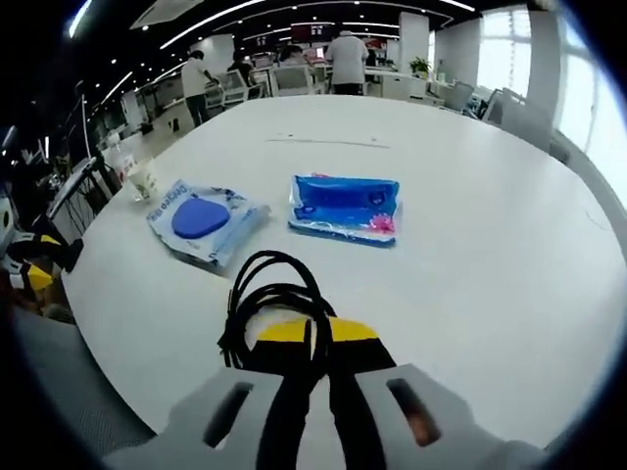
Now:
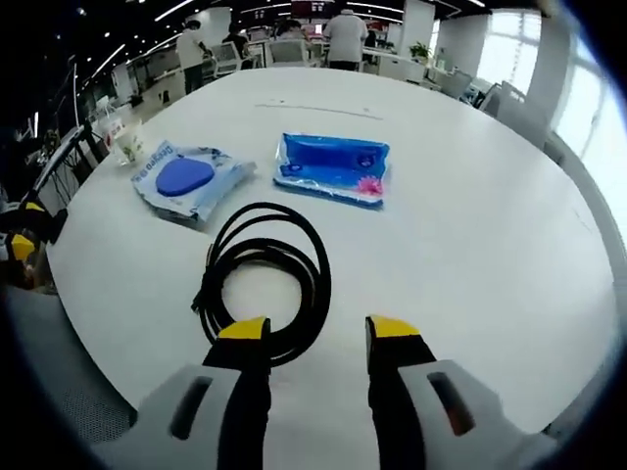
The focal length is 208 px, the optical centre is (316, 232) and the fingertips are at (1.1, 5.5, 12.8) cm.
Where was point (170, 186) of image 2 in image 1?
[187, 228]
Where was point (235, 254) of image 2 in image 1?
[256, 299]
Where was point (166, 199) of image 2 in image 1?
[183, 241]
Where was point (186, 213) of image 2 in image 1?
[205, 259]
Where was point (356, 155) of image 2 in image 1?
[367, 193]
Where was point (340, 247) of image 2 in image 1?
[356, 288]
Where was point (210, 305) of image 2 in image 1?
[233, 346]
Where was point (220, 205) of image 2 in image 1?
[238, 249]
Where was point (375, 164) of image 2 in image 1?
[386, 202]
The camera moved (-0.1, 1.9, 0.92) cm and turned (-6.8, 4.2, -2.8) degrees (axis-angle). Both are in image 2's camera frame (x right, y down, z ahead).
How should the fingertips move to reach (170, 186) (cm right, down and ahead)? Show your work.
Same point in image 1: (187, 228)
Lens distortion: too large to triangulate
Estimated depth ≈ 22.5 cm
Right of the camera ≈ -19.7 cm
Down from the camera ≈ -6.2 cm
From the fingertips = (right, down, depth) - fingertips = (-19.7, -6.2, 22.5) - (1.1, 5.5, 12.8) = (-20.8, -11.7, 9.7) cm
Is that point where the fingertips would close? no
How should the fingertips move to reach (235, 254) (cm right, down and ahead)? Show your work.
Same point in image 1: (256, 299)
Lens distortion: too large to triangulate
Estimated depth ≈ 17.5 cm
Right of the camera ≈ -7.3 cm
Down from the camera ≈ 2.0 cm
From the fingertips = (right, down, depth) - fingertips = (-7.3, 2.0, 17.5) - (1.1, 5.5, 12.8) = (-8.4, -3.5, 4.7) cm
Is that point where the fingertips would close? no
